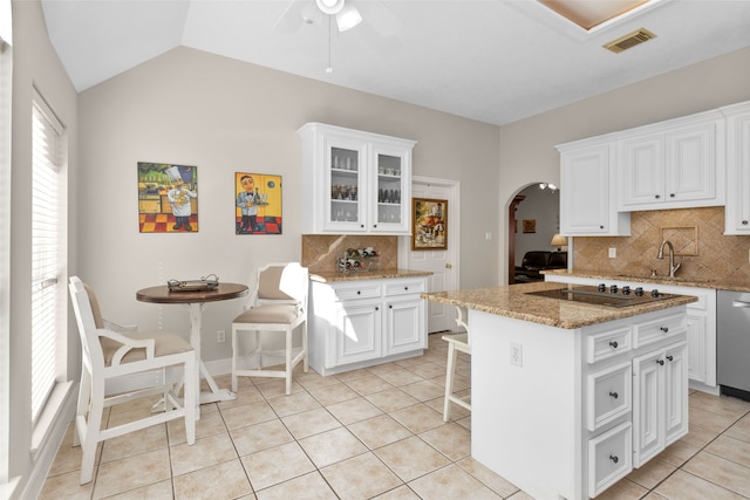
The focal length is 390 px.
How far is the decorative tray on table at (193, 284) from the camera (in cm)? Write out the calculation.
Edge pixels: (168, 288), (219, 281)
True size ≈ 38.0 cm
Size in pixels = sqrt((219 - 168)^2 + (288 - 281)^2) = 51 px
Distance from the camera = focal length * true size / size in pixels = 390 * 38.0 / 51 = 290.6 cm
